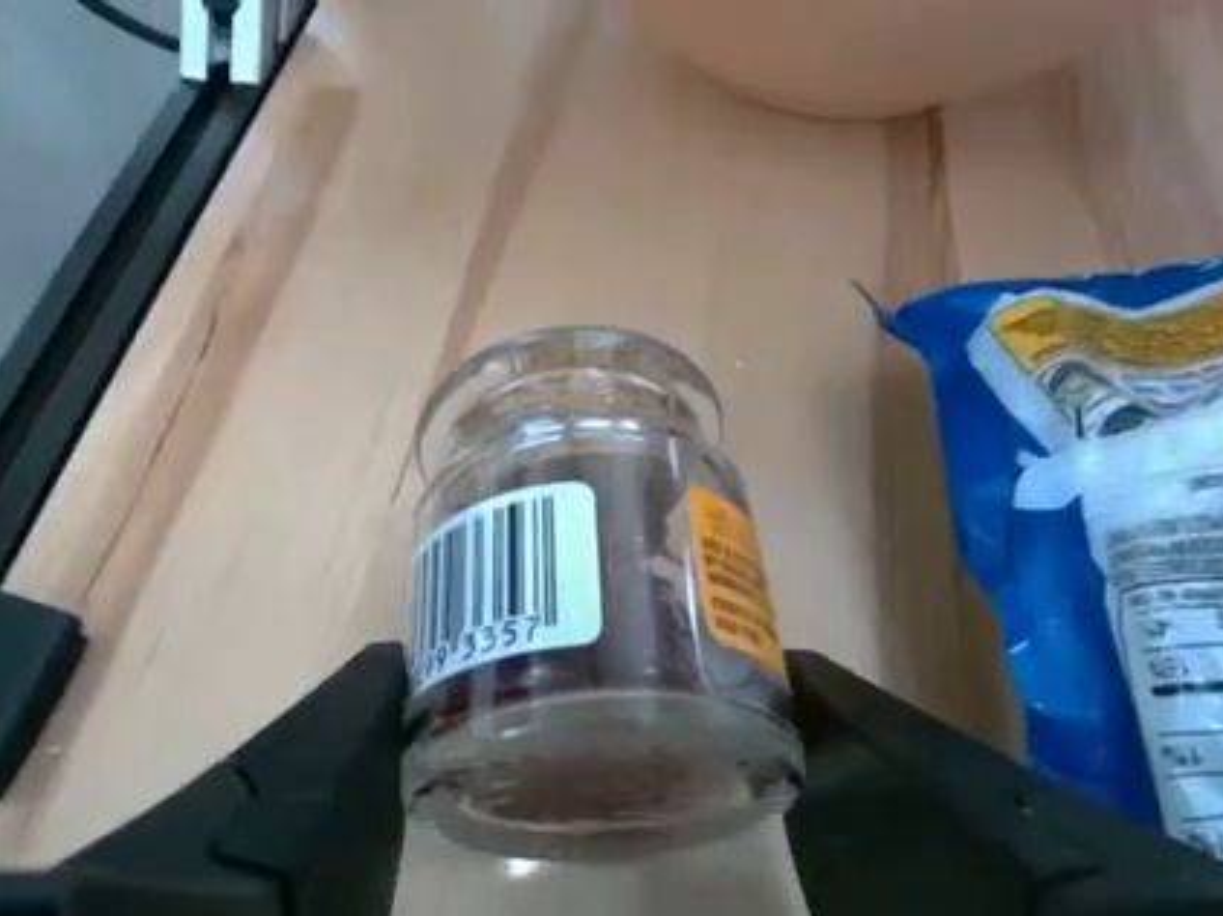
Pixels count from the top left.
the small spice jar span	5.5 cm
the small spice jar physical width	3.4 cm
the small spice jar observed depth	7.7 cm
